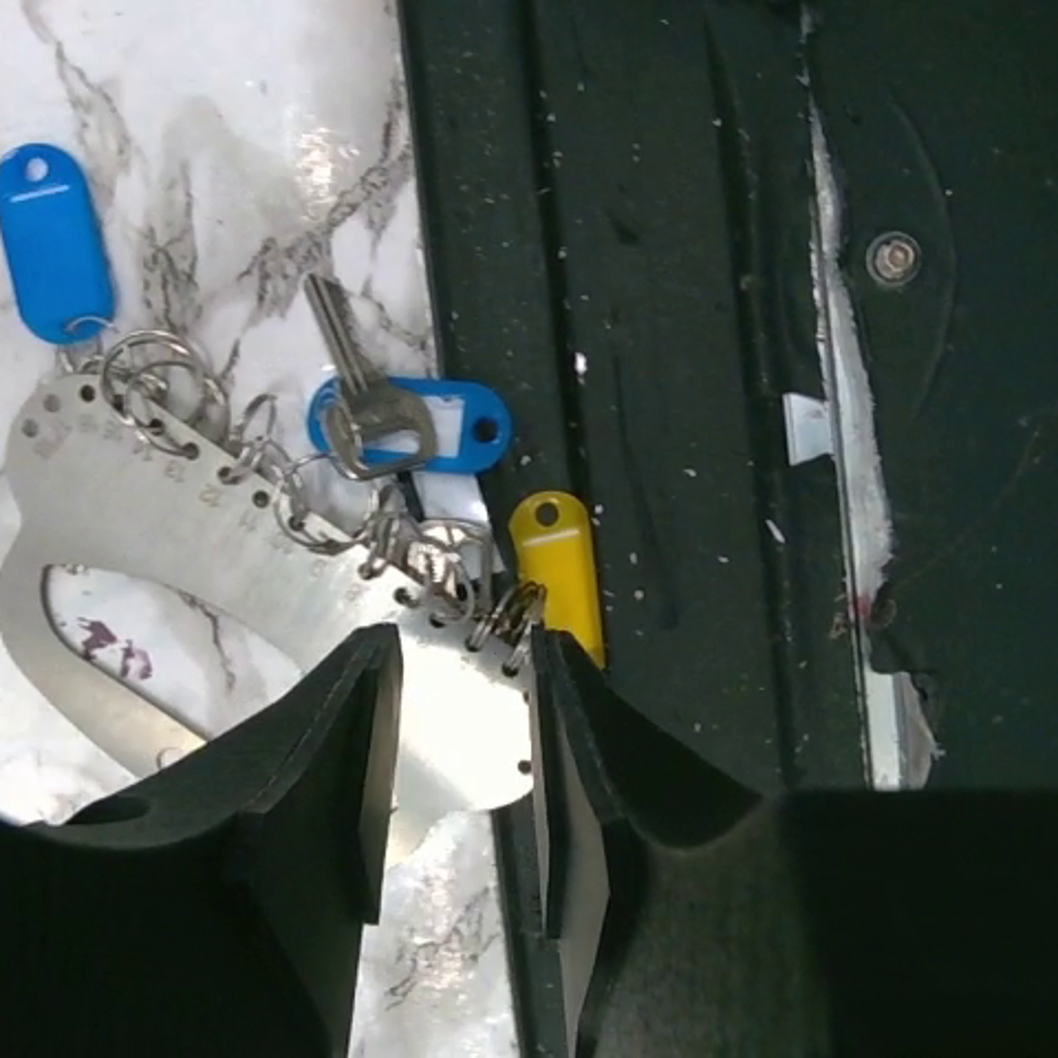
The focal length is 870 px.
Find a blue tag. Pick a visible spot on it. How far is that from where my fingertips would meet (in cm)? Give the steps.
Where the fingertips would meet: pixel (464, 649), depth ≈ 14.9 cm
Blue tag: pixel (51, 241), depth ≈ 20.5 cm
Ahead = object depth - fingertip depth = 20.5 - 14.9 = 5.6 cm
Right of the fingertips ≈ -10.1 cm
Down from the fingertips ≈ -9.0 cm
Distance = √(ahead² + right² + down²) = √(5.6² + (-10.1)² + (-9.0)²) = 14.6 cm
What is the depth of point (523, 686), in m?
0.21
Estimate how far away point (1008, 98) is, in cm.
19.3
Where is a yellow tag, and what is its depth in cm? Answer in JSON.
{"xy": [552, 530], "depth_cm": 21.0}
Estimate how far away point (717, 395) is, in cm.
20.5
